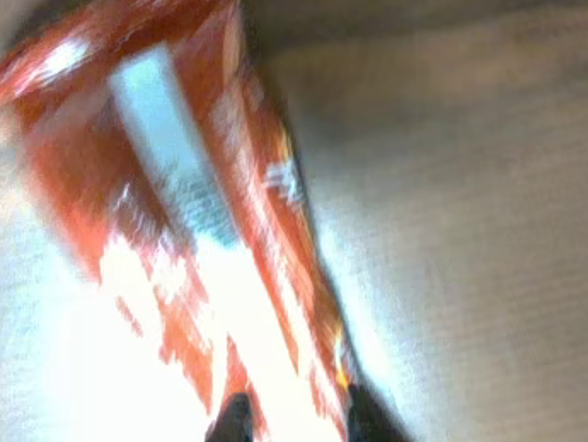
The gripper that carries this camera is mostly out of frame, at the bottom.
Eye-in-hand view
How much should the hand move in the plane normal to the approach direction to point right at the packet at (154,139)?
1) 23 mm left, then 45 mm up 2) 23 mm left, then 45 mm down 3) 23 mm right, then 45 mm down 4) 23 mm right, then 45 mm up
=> 1
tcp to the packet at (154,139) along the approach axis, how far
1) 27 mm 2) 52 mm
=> 1
